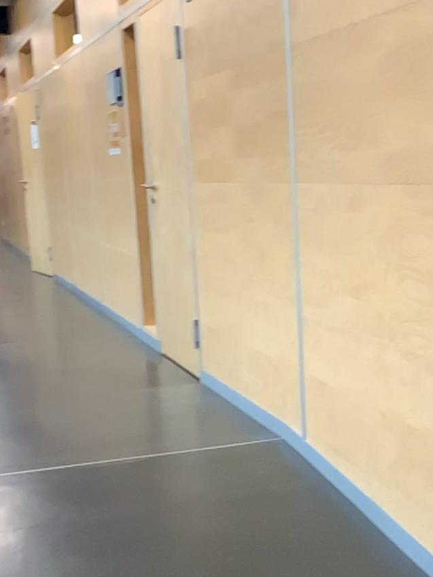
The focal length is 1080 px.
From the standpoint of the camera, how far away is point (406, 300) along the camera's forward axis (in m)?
3.20

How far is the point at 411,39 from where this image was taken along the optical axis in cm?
305

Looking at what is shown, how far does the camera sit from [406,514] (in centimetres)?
328

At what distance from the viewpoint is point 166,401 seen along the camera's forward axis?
16.2 feet

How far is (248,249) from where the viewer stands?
15.1 feet

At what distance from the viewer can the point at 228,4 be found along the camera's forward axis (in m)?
4.70

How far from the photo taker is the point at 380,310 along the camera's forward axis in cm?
338

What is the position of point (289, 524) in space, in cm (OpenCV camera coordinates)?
(24, 80, 361)

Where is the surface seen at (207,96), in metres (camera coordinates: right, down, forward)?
(-0.04, -0.87, 4.98)

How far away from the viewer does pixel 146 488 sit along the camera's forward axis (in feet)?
13.2

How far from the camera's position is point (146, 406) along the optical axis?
16.3 ft
